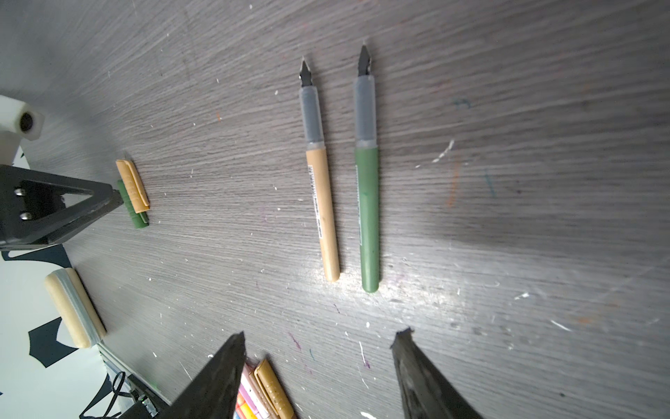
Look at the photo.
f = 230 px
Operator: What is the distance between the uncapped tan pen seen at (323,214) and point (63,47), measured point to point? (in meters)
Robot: About 0.368 m, straight-line.
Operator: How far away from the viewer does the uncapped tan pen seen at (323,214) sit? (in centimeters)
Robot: Close to 14.1 cm.
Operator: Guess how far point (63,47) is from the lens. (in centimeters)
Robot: It's 26.8 cm away.
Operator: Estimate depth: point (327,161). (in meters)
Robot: Roughly 0.140 m from the viewpoint.
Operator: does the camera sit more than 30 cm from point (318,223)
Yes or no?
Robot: no
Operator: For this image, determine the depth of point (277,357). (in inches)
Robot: Estimated at 8.8 in.
